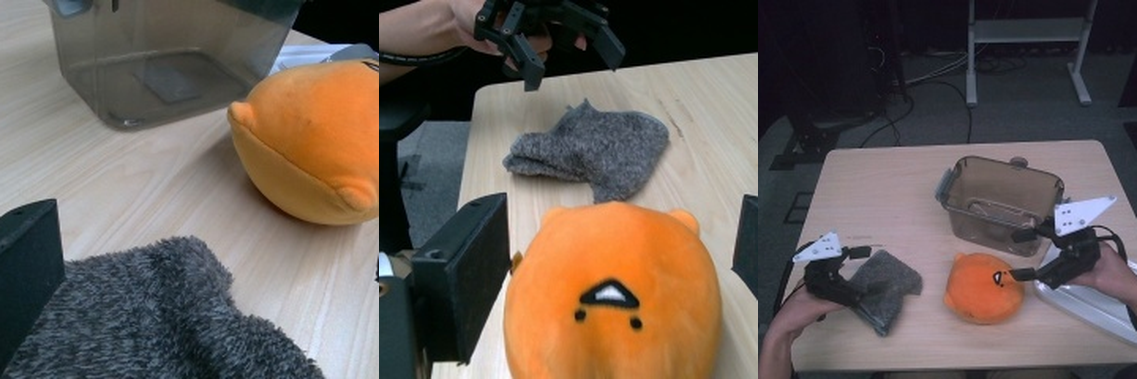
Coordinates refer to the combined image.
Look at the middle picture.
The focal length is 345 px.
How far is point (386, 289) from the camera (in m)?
0.062
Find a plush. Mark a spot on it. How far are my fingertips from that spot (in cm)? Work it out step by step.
Where the fingertips would meet: at (616, 209), depth: about 11.2 cm
Plush: at (613, 303), depth: about 16.2 cm
Forward = object depth - fingertip depth = 16.2 - 11.2 = 5.0 cm
Right of the fingertips: about 0.3 cm
Down from the fingertips: about 4.7 cm
Total distance = sqrt(forward^2 + right^2 + down^2) = sqrt(5.0^2 + 0.3^2 + 4.7^2) = 6.9 cm
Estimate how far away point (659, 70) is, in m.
0.551
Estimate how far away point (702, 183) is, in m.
0.361
